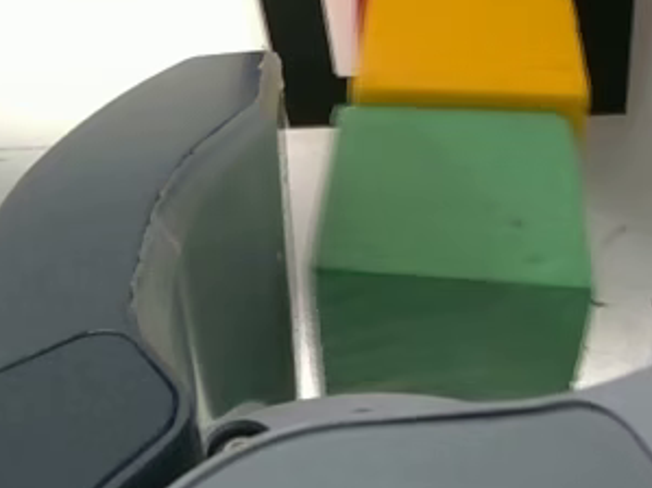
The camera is 203mm above the table.
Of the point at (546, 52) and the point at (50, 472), the point at (50, 472) is higher.
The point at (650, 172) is 0mm above the table.
